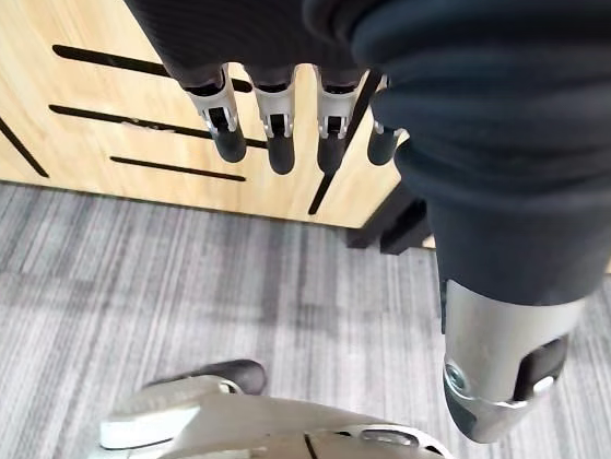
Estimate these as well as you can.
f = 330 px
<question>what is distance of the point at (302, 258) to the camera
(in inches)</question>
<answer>26.1 in</answer>
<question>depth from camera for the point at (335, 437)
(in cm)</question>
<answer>14.5 cm</answer>
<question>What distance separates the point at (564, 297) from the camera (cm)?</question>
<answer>7.4 cm</answer>
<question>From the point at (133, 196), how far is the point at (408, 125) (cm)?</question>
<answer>59.1 cm</answer>
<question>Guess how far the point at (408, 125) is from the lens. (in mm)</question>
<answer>69 mm</answer>
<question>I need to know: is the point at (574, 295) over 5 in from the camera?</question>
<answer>no</answer>
